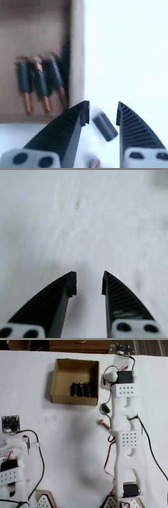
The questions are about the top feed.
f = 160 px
Question: How wide does the loose black sleeve at (104, 128) measure, in mm?
Answer: approximately 17mm

